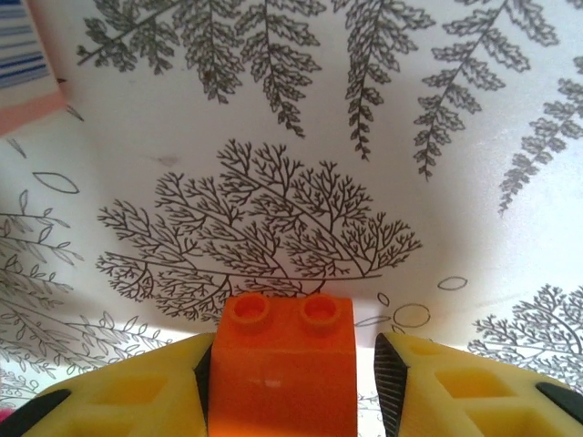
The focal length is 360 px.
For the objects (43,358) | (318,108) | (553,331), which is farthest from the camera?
(43,358)

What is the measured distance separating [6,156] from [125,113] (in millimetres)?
30

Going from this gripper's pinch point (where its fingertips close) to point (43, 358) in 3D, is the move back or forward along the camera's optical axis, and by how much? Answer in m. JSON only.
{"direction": "forward", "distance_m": 0.020}

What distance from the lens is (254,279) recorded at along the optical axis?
0.087 m

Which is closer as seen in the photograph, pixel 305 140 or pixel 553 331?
pixel 305 140

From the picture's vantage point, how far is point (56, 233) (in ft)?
0.274

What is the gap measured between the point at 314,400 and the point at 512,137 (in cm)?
6.4

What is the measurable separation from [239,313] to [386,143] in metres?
0.049

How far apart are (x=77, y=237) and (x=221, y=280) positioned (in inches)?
1.40

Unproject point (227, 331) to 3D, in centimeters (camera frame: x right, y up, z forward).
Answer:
(-1.5, -2.5, 7.9)

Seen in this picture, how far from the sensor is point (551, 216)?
0.071 meters

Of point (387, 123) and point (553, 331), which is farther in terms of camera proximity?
point (553, 331)

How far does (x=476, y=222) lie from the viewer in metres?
0.073

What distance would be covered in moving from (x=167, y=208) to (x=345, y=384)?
53 millimetres

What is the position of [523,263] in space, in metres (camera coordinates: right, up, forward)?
(0.051, -0.010, 0.078)

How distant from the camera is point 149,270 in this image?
0.288ft

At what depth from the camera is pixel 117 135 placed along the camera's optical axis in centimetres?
6.8

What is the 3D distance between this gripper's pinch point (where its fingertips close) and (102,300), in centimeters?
5.5

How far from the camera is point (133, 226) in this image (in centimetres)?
8.0

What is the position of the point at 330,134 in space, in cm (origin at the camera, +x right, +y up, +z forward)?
(0.7, 1.6, 6.5)

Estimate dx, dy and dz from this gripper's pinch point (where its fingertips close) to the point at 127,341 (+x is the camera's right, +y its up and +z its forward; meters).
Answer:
(-0.052, -0.002, 0.011)

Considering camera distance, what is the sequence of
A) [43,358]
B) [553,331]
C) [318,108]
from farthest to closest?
[43,358] → [553,331] → [318,108]

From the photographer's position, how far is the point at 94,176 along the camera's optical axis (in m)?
0.074

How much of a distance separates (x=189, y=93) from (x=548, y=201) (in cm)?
7.1

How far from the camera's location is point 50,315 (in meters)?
0.101

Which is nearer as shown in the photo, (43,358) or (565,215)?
(565,215)

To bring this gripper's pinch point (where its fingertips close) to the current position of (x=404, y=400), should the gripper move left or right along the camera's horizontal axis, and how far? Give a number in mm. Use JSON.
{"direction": "right", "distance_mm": 22}
